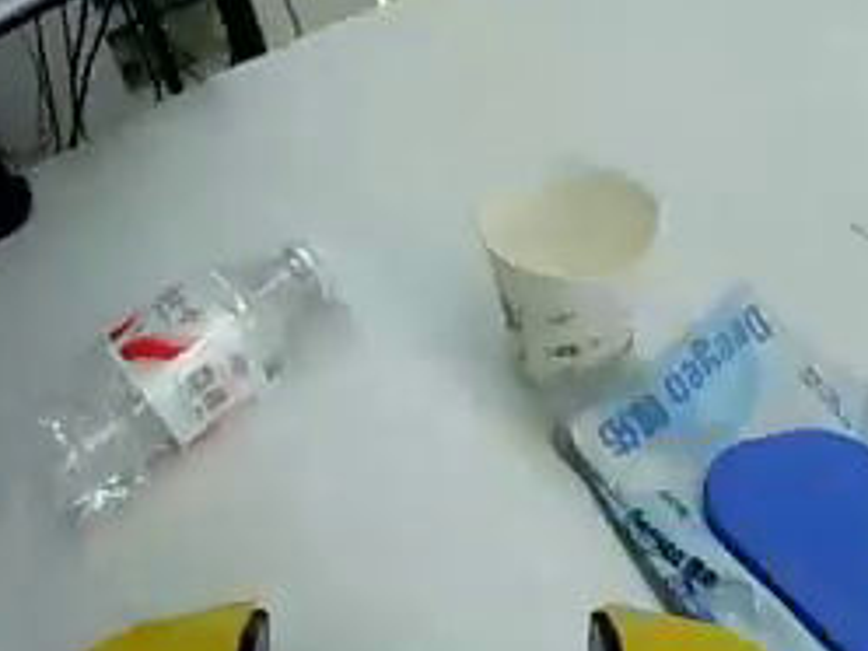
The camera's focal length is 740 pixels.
If a sheet slid horizontally across the camera's lens and covered the plastic bottle at column 215, row 337 before the cup at column 565, row 243, which side did it come in from, left or right? Return JSON.
=> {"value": "left"}
If we want the plastic bottle at column 215, row 337 and the cup at column 565, row 243 less likely to touch, which way should the plastic bottle at column 215, row 337 be nudged sideways in the picture, left or right? Return JSON.
=> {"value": "left"}
